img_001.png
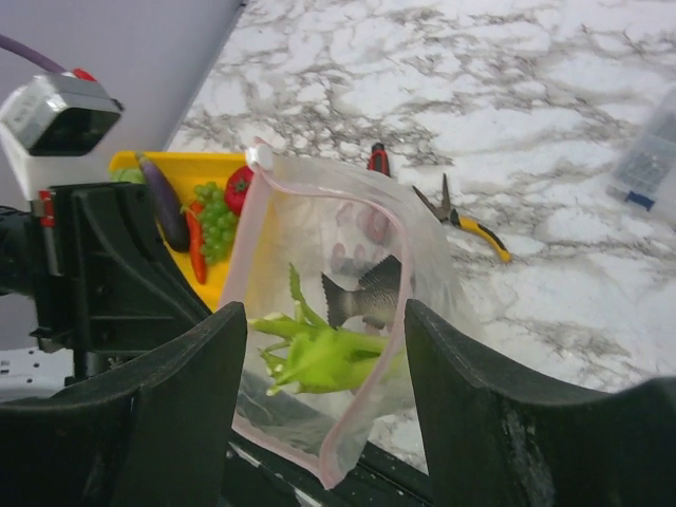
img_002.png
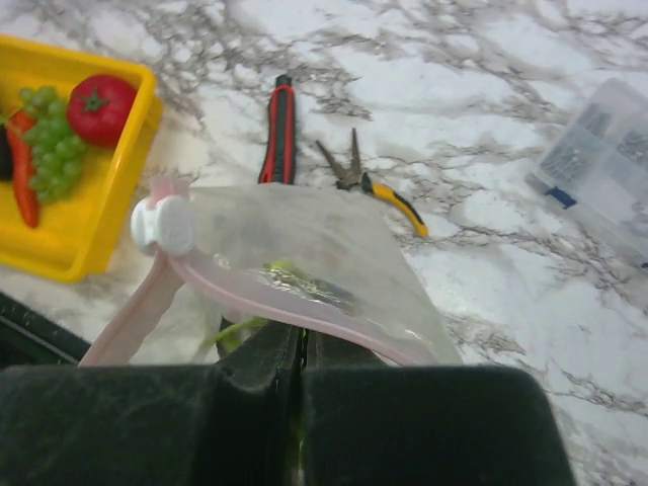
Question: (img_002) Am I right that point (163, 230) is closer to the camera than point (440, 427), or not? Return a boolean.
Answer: False

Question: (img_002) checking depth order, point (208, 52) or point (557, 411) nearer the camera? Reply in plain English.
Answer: Between point (208, 52) and point (557, 411), the one that comes first in depth is point (557, 411).

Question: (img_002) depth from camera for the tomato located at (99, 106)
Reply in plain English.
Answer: Along the camera's viewing axis, the tomato located at (99, 106) is 16.6 inches out.

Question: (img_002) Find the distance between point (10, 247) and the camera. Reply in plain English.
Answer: Relative to the camera, point (10, 247) sits at a depth of 18.5 inches.

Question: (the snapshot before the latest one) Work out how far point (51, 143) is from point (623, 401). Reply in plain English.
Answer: The distance from point (51, 143) to point (623, 401) is 10.7 inches.

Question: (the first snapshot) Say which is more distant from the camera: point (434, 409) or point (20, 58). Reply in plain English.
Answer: Looking at point (434, 409) and point (20, 58), the one further back is point (20, 58).

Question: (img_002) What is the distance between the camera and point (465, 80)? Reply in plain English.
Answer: Seen from the camera, point (465, 80) lies at a depth of 18.5 inches.

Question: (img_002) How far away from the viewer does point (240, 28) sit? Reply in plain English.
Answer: Point (240, 28) appears at a camera distance of 19.7 inches.

